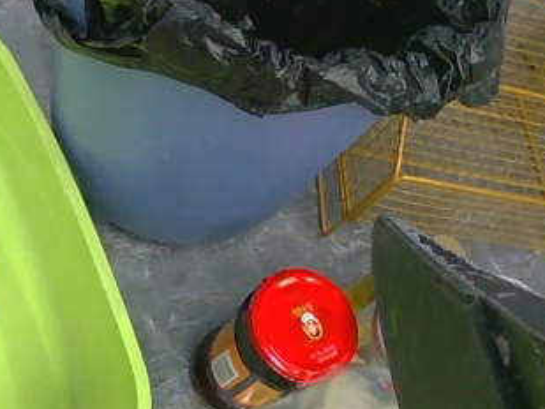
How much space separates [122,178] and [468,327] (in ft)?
1.20

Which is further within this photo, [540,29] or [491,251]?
[540,29]

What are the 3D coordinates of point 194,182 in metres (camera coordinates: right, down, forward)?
(-0.048, -0.014, 0.419)

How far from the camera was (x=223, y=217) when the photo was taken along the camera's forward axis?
1.562ft

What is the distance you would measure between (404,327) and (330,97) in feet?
0.63

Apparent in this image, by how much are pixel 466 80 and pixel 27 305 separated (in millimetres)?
326

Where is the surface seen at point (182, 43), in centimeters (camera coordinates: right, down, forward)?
(-3.8, -6.9, 28.8)

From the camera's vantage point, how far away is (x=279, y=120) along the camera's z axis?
354 millimetres

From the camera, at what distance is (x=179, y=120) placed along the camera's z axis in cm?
36.6

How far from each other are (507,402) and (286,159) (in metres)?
0.32

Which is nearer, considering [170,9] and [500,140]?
[170,9]

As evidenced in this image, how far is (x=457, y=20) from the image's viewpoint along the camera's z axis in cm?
37.1

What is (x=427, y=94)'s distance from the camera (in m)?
0.32

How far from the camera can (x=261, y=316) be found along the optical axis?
39.7cm

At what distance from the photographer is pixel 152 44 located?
0.29 meters

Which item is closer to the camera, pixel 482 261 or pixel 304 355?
pixel 304 355

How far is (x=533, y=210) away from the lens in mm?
712
